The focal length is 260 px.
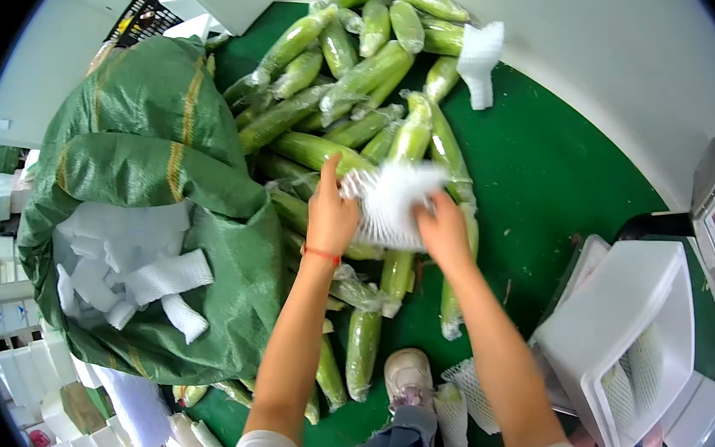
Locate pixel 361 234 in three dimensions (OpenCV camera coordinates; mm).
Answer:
(5, 14, 356)

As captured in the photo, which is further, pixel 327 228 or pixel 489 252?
pixel 489 252

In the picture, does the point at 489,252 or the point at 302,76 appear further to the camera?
the point at 489,252

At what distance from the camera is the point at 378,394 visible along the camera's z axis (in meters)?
0.493

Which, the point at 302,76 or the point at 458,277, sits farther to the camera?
the point at 302,76

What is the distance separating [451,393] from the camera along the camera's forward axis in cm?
40.3

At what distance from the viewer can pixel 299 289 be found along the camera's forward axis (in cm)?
30.6

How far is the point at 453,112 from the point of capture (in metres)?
0.480

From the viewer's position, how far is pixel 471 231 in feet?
1.378

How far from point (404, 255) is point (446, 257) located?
141 millimetres

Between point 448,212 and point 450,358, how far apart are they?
13.41 inches

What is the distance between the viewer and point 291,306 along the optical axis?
301mm

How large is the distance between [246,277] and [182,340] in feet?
0.949

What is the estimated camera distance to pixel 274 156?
0.474m

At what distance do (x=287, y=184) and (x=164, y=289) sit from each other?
1.081 feet

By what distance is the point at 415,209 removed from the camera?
34.1 cm

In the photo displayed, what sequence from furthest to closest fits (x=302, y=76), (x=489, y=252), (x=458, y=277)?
1. (x=489, y=252)
2. (x=302, y=76)
3. (x=458, y=277)

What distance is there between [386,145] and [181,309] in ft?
1.687

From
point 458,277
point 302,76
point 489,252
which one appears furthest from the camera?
point 489,252

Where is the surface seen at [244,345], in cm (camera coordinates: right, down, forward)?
(-20.0, 20.9, 39.1)

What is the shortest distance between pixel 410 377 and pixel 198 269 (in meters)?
0.457

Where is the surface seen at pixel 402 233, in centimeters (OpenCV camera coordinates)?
(5.9, 1.3, 34.4)

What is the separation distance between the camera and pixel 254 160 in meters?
0.530
